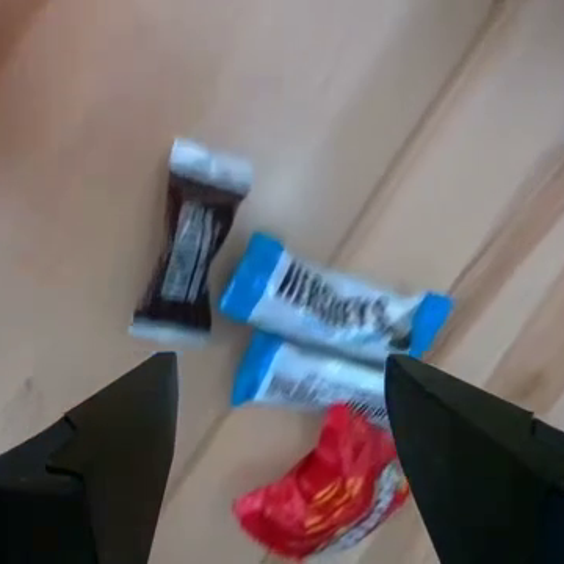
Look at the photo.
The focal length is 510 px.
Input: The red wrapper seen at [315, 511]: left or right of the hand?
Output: Easy: right.
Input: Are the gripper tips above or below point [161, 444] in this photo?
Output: The gripper tips appear above point [161, 444] in the photo.
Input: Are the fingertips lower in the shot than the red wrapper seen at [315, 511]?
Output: No.
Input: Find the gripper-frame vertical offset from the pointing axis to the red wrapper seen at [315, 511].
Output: Move 4.0 in down.
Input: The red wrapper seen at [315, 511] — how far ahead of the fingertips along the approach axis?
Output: About 2.6 in.
